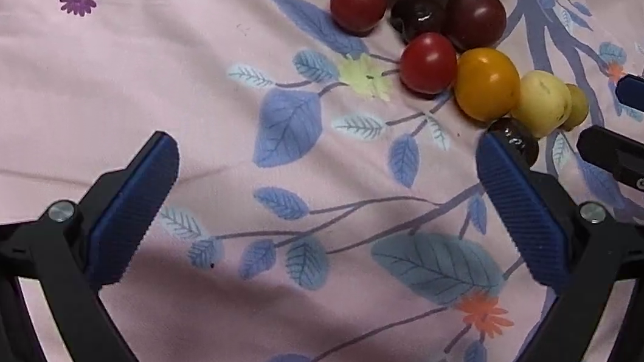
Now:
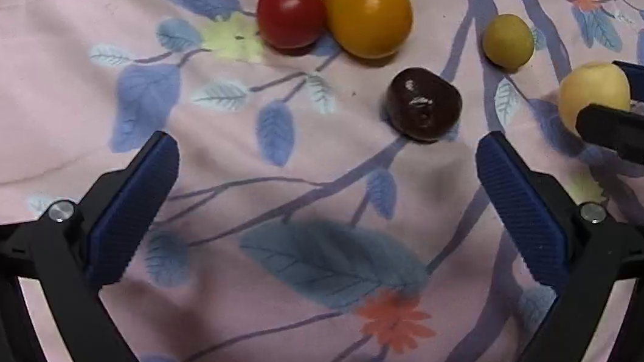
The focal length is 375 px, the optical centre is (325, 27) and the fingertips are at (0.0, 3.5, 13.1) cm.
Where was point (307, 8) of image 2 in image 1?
[445, 65]
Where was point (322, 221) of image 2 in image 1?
[439, 233]
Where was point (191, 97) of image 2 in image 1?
[332, 124]
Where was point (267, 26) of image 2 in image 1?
[410, 73]
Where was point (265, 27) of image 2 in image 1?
[408, 73]
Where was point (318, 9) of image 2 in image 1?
[454, 67]
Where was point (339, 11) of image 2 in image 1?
[465, 73]
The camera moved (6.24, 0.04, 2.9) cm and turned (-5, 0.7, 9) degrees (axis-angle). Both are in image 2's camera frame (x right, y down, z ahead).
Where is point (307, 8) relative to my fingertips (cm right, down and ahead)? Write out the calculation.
Match in image 1: (445, 65)
Lens distortion: small
Without the rotation = (445, 65) rotated by (5, -0.7, -9) degrees = (442, 13)
Parallax in x = 442 − 307 = 135 px
Pixels from centre = 442 − 325 = 117 px
Depth = (focal length × move right − pixels from centre × move ahead) ÷ parallax = (375 × 6.24 − 117 × 2.9) ÷ 135 = (2340 − 339.3) ÷ 135 = 2000.7 ÷ 135 = 14.8 cm
Right of the camera = (x − centre x) × depth ÷ focal length = (307 − 325) × 14.8 ÷ 375 = -0.7 cm
Down from the camera = (y − centre y) × depth ÷ focal length = (8 − 27) × 14.8 ÷ 375 = -0.7 cm
From the fingertips = (right, down, depth) − fingertips = (-0.7, -0.7, 14.8) − (0.0, 3.5, 13.1) = (-0.7, -4.2, 1.7) cm
Would the fingertips close on that exact spot? no
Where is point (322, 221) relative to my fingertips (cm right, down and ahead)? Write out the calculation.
Match in image 1: (439, 233)
Lens distortion: too large to triangulate
Depth ≈ 12.4 cm
Right of the camera ≈ -0.1 cm
Down from the camera ≈ 7.1 cm
From the fingertips = (right, down, depth) − fingertips = (-0.1, 7.1, 12.4) − (0.0, 3.5, 13.1) = (-0.1, 3.6, -0.7) cm
Would the fingertips close on that exact spot? no
